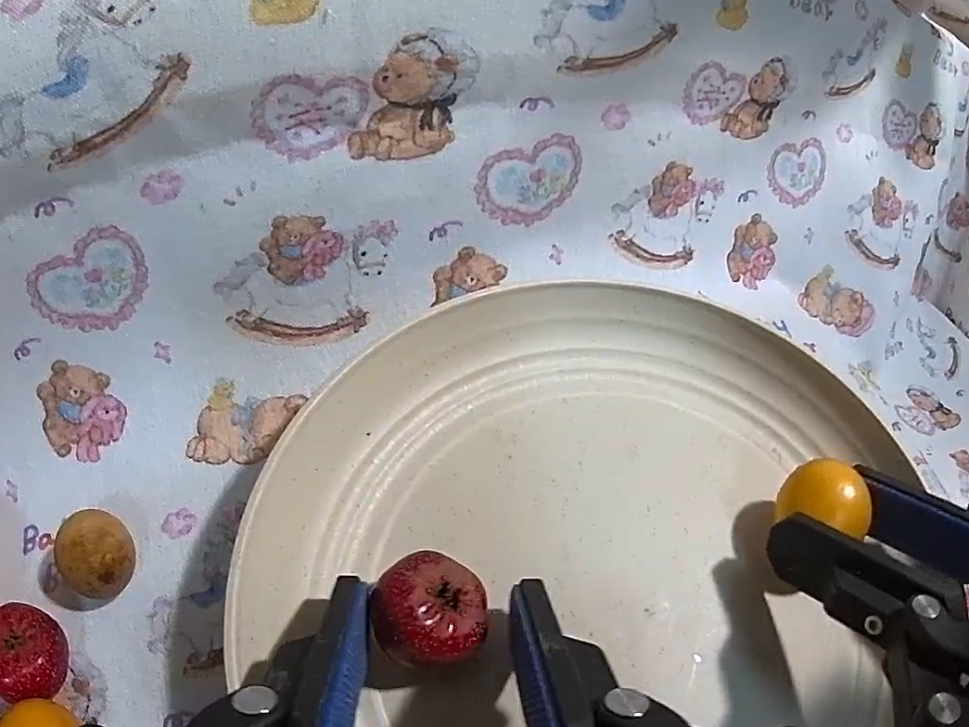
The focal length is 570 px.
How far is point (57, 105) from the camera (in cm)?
8.7
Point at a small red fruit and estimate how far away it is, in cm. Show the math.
Position in the image: (429, 609)
Edges: (429, 550), (429, 667)
Apparent size = 667 - 550 = 117 px
True size ≈ 2.5 cm
Depth = focal length × true size / apparent size = 570 × 2.5 / 117 = 12.2 cm
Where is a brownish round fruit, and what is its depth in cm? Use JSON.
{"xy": [95, 554], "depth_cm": 12.4}
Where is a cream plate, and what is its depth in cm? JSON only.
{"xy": [585, 403], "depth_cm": 16.2}
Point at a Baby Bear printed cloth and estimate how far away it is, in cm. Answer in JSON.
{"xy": [344, 134], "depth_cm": 12.7}
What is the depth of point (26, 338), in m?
0.132
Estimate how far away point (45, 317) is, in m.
0.131
